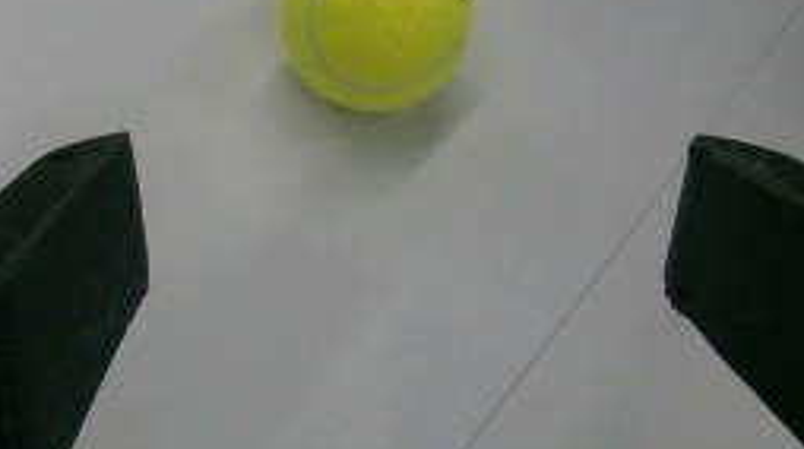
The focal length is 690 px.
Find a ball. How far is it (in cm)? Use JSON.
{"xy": [375, 7], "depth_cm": 20.7}
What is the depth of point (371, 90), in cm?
22.4
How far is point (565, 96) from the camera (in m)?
0.273
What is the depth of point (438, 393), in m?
0.206
